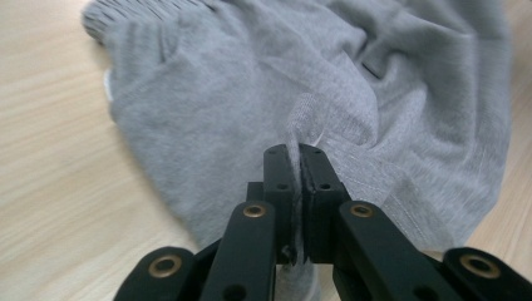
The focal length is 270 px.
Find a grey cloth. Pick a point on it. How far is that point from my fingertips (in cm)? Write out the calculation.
Where the fingertips would meet: at (290, 166), depth ≈ 11.2 cm
Grey cloth: at (370, 79), depth ≈ 22.2 cm
Ahead = object depth − fingertip depth = 22.2 − 11.2 = 11.0 cm
Right of the fingertips ≈ 7.6 cm
Down from the fingertips ≈ -6.4 cm
Distance = √(ahead² + right² + down²) = √(11.0² + 7.6² + (-6.4)²) = 14.8 cm
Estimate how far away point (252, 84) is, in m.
0.200
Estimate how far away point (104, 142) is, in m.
0.169
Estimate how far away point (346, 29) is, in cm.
23.6
